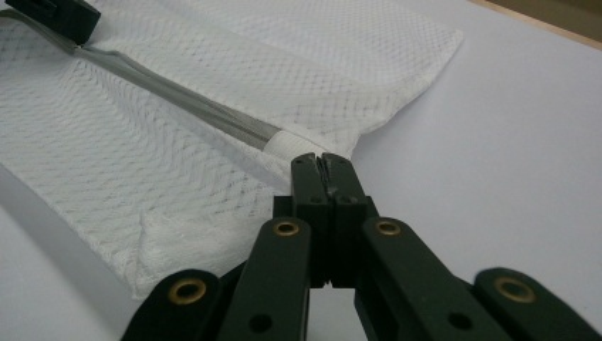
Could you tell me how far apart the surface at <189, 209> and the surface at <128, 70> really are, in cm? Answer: approx. 11.9 cm
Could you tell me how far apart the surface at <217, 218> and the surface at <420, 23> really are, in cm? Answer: approx. 29.1 cm
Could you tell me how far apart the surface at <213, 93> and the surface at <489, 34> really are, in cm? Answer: approx. 29.4 cm
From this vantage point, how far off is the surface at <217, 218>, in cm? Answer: approx. 15.2 cm
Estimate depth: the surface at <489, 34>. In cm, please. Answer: approx. 32.1 cm
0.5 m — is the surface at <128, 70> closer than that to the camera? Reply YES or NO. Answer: YES
